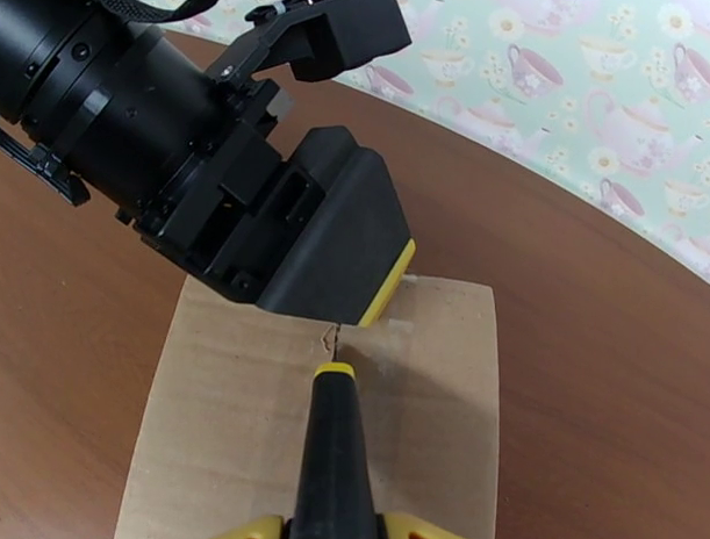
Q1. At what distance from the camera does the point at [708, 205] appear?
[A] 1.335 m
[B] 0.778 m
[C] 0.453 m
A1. C

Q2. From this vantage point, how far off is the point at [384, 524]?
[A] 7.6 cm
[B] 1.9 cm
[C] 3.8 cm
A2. A

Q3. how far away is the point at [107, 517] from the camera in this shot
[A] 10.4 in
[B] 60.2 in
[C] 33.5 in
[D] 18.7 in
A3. A

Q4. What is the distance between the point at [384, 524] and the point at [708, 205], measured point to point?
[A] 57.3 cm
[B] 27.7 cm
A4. A

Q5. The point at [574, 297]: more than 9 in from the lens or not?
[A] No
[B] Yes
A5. B

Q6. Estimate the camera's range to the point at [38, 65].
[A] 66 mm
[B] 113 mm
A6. B

